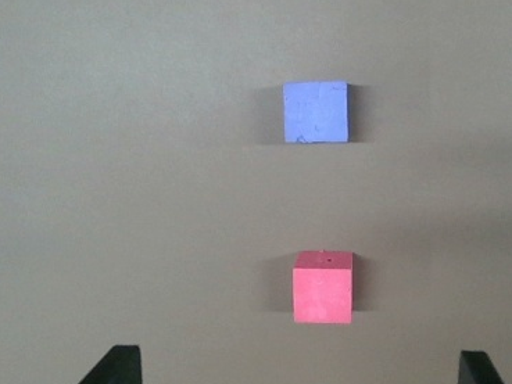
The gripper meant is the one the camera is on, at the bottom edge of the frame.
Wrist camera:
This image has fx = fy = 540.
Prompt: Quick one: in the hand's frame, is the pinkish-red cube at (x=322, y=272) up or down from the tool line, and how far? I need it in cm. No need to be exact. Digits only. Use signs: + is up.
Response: -7

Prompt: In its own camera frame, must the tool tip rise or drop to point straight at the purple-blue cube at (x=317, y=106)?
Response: up

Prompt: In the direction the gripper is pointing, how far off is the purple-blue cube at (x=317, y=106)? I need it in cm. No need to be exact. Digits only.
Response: 37

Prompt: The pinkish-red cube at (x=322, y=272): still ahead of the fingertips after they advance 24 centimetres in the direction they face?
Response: yes

